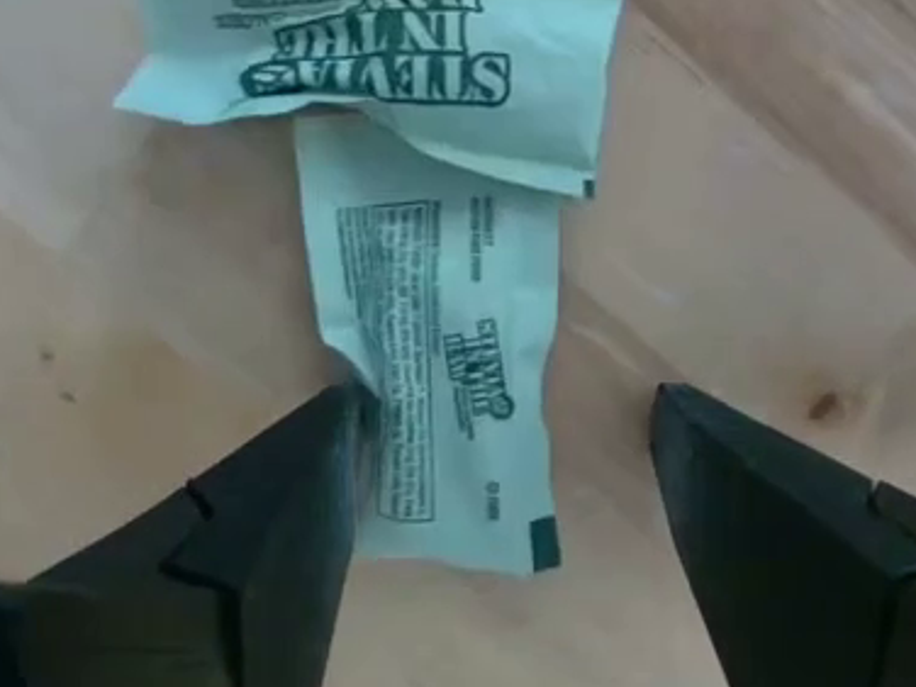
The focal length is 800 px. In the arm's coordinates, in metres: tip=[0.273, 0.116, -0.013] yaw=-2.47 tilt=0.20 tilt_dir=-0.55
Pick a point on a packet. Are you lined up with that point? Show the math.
Packet: pixel (432, 237)
Where the gripper would land: (527, 428)
Gap right in the image: about -0.013 m
Gap up in the image: about 0.027 m
Image right, in the arm's axes = (cos(yaw), sin(yaw)) = (cos(-2.47), sin(-2.47)) = (-0.783, -0.622)
Image up, in the arm's axes = (-sin(yaw), cos(yaw)) = (0.622, -0.783)
Move = gap right * image right + gap up * image up = -0.013 * (-0.783, -0.622) + 0.027 * (0.622, -0.783) = (0.027, -0.013) m
Goal = tip + move = (0.273, 0.116) + (0.027, -0.013) = (0.300, 0.103) m
Distance to move = sqrt(0.027^2 + (-0.013)^2) = 0.030 m
Lined up (within 0.02 m)? 0.030 >= 0.02, so no
